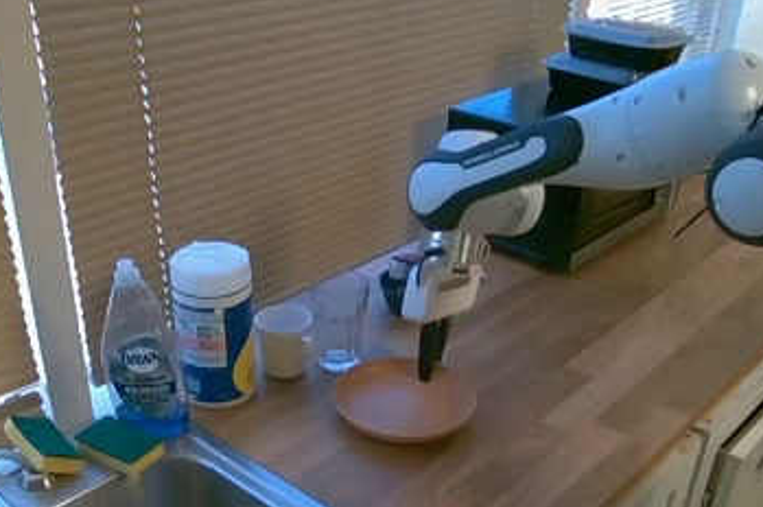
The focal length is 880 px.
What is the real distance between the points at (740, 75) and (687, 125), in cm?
5.9
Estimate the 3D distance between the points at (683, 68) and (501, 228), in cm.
30.4
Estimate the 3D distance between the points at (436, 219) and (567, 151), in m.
0.19
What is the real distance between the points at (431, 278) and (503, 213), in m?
0.13
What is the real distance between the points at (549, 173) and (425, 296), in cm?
26.0
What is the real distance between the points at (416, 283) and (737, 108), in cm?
44.5
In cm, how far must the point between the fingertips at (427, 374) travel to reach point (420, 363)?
2.9
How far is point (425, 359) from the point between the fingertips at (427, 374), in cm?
3.5
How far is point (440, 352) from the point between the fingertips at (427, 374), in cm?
3.7
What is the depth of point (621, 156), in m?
0.90
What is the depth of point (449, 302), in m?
1.22
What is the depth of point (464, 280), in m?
1.26
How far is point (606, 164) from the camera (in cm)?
90.8
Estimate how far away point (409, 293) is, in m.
1.16
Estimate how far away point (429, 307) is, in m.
1.16
